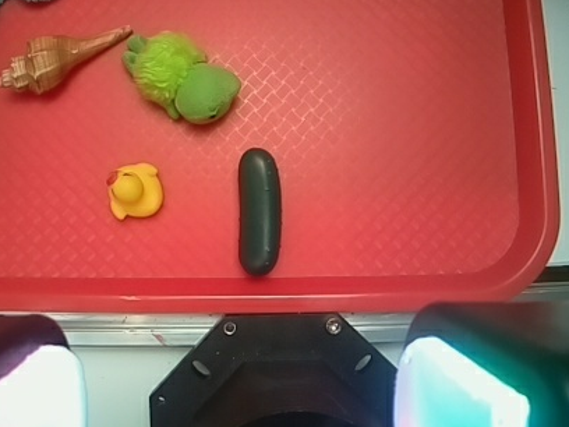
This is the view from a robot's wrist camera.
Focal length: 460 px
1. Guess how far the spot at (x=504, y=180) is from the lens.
11.6 inches
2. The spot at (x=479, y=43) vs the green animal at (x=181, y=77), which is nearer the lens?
the green animal at (x=181, y=77)
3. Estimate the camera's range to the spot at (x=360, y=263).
11.3 inches
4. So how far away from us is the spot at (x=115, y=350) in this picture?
10.8 inches
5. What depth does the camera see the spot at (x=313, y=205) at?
11.1 inches
